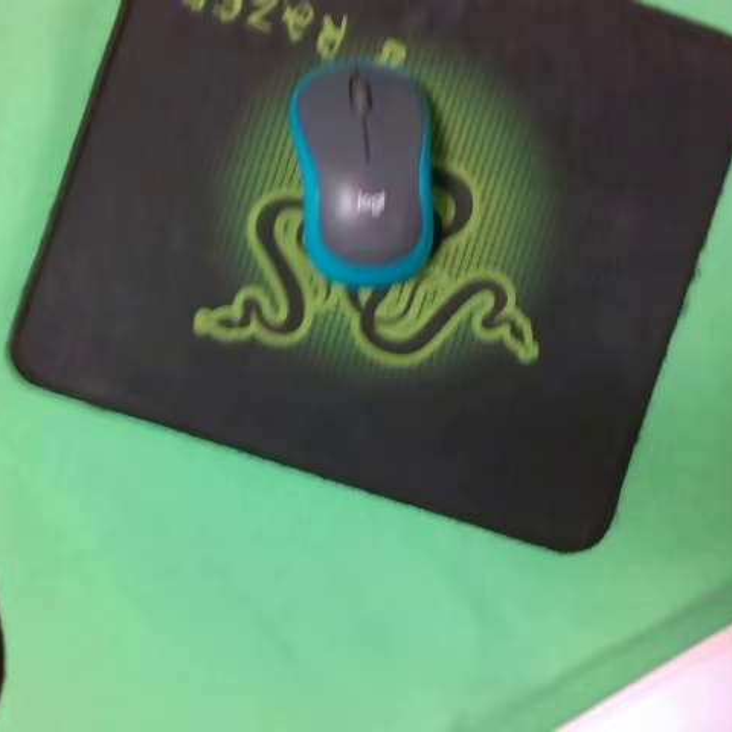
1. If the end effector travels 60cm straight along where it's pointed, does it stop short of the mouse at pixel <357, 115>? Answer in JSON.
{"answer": false}
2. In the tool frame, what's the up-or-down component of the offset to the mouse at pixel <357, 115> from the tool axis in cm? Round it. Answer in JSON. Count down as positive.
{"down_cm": -2}
